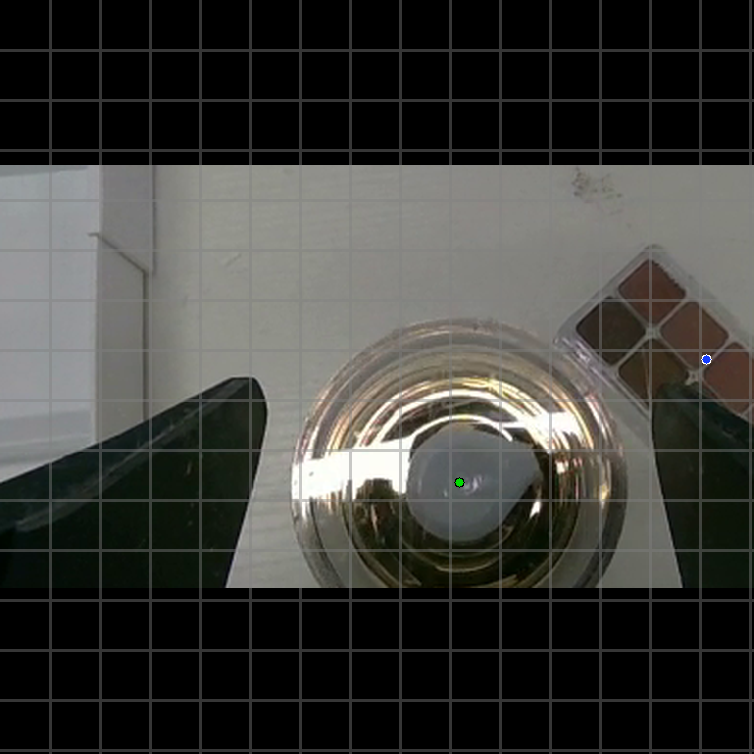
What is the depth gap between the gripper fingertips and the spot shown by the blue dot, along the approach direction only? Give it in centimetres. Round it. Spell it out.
seven centimetres
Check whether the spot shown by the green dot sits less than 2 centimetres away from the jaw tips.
no
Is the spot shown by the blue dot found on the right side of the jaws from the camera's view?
yes
